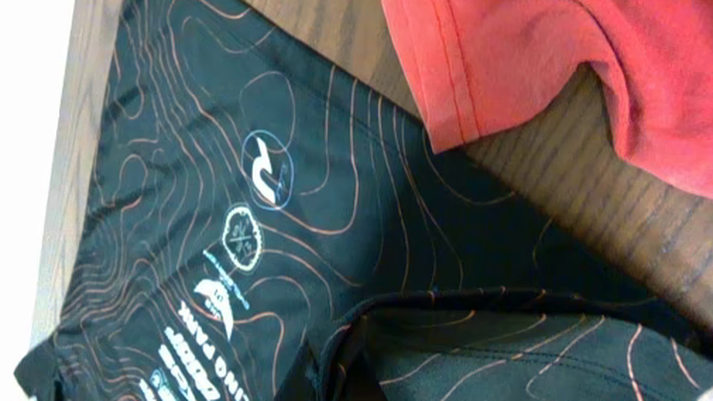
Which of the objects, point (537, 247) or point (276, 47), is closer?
point (537, 247)

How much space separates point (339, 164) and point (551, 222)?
101 millimetres

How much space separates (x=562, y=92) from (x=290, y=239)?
15.2 cm

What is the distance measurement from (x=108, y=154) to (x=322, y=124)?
0.254m

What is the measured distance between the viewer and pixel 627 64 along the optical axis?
0.145 m

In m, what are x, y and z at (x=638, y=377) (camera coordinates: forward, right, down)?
(0.152, 0.091, 0.057)

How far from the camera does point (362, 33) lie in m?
0.215

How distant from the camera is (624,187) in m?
0.155

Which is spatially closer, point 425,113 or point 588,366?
point 588,366

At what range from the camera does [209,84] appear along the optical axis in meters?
0.287

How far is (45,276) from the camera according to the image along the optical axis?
525 millimetres

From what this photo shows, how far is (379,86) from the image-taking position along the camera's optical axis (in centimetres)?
21.1

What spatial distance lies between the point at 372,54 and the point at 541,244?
0.111 meters

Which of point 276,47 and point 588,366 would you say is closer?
point 588,366

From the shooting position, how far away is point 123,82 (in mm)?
360

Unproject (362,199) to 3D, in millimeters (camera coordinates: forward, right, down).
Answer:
(220, 2, 0)

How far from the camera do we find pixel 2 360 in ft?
2.009

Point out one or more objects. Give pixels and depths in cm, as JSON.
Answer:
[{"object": "jersey", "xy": [205, 213], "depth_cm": 30.3}, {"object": "coral-red T-shirt", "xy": [585, 44], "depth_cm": 15.0}]
